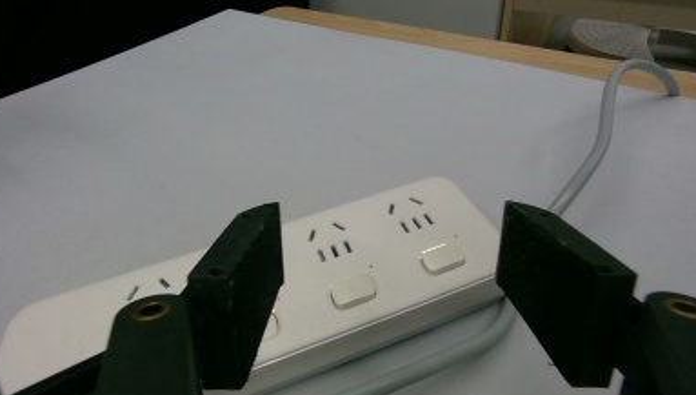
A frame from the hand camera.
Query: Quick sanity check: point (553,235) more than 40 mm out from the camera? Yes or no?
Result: yes
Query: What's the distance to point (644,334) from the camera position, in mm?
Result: Roughly 63 mm from the viewpoint.
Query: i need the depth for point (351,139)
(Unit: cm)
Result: It's about 29.8 cm away.
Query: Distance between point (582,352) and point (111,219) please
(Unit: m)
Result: Roughly 0.270 m.
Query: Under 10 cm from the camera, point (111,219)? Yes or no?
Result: no
